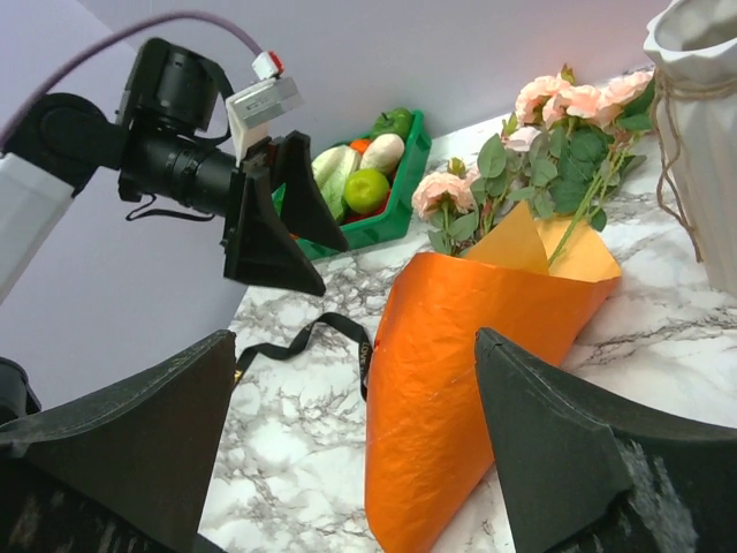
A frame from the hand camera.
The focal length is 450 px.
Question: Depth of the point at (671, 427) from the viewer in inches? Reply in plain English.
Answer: I'd estimate 2.6 inches.

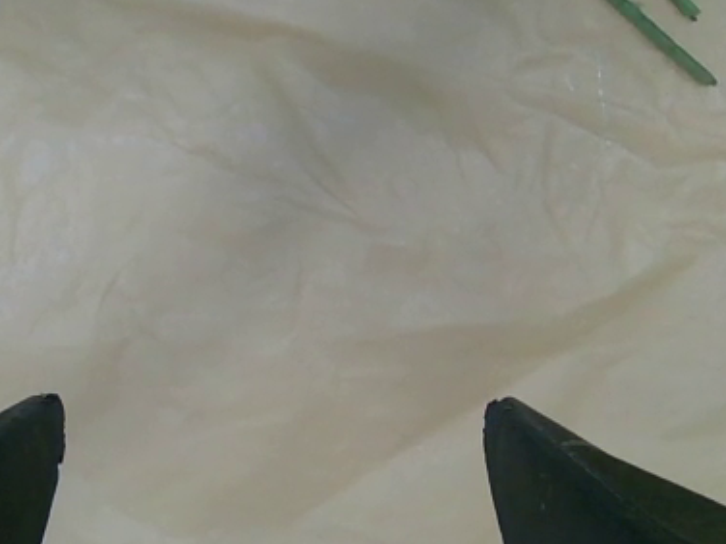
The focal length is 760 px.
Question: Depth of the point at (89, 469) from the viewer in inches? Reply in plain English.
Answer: I'd estimate 11.9 inches.

